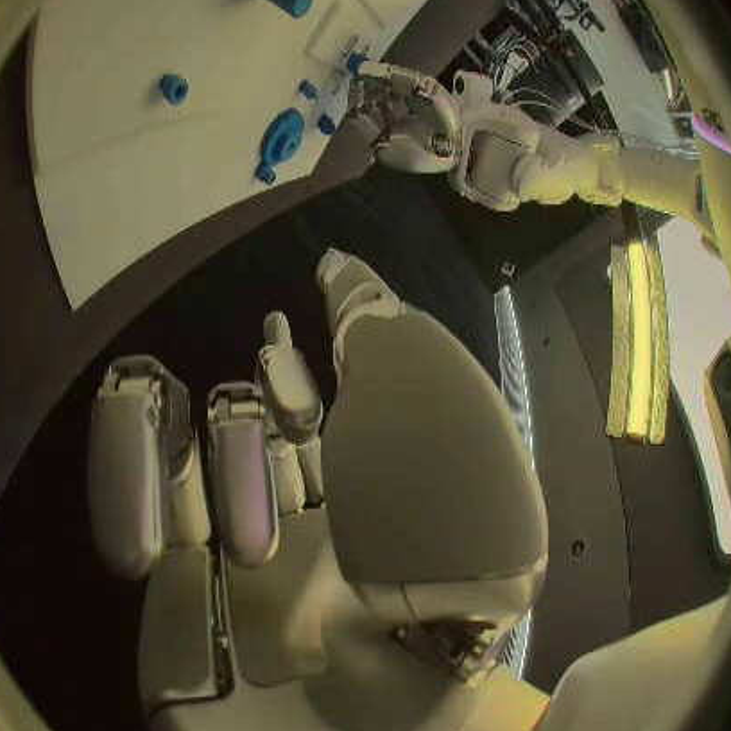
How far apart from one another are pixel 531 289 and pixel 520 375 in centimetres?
99.2

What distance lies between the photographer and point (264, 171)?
9.06 inches

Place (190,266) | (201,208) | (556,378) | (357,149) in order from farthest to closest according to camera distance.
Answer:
(556,378), (357,149), (190,266), (201,208)

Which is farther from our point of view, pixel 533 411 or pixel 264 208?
pixel 533 411

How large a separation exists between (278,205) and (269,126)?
0.203m

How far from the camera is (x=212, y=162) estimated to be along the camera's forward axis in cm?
15.9

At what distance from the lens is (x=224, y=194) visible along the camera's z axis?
0.210 metres

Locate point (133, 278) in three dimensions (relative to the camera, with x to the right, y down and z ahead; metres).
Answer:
(-0.229, -0.071, 0.163)

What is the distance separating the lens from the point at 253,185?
9.78 inches

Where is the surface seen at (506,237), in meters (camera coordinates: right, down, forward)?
(1.603, -1.141, 2.332)

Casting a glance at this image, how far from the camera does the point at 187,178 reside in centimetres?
14.5

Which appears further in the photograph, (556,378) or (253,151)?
(556,378)

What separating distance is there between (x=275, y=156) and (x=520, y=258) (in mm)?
3025

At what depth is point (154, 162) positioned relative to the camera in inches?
4.07

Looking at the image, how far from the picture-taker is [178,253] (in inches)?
8.43

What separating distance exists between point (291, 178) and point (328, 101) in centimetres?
11.9

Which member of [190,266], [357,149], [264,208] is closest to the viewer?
[190,266]

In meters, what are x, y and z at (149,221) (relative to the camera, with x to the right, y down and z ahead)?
(-0.176, -0.097, 0.134)

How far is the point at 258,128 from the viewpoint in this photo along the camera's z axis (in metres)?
0.179

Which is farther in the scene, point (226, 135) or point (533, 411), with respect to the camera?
point (533, 411)

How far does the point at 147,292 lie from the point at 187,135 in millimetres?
159

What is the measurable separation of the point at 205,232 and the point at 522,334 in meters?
2.522

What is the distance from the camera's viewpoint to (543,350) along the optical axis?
179.1cm
